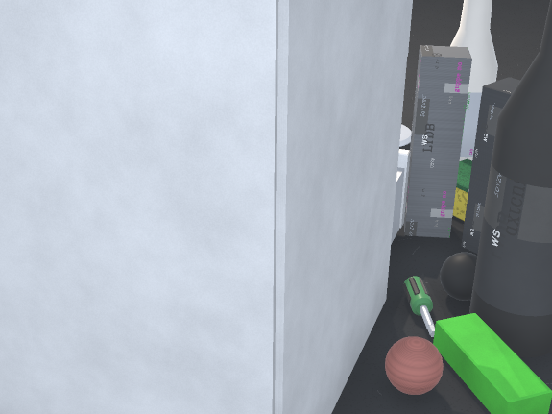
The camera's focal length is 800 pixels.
the box seen at (436, 139) observed depth: 30 in
closest to lens, the block seen at (492, 371) or the screwdriver seen at (420, 301): the block
sensor-to-ball seen at (459, 275) distance: 27 in
pixel (330, 337) minus pixel (228, 383) depth: 3 in
sensor-to-pixel (321, 358) distance: 20 in
pixel (161, 189) depth: 16 in
pixel (236, 151) distance to camera: 15 in
real distance the block seen at (492, 371) to the box seen at (436, 139): 10 in
